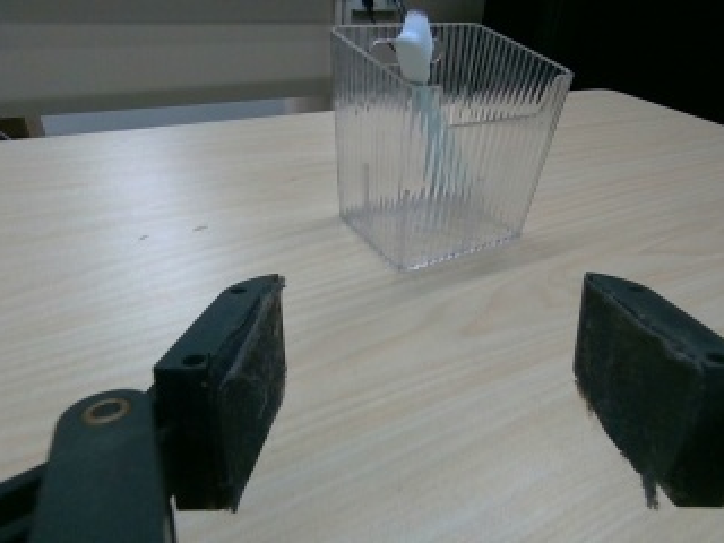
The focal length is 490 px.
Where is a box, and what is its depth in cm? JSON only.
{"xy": [444, 141], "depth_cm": 24.5}
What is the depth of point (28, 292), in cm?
24.2
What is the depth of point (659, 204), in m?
0.389
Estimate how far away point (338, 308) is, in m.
0.251
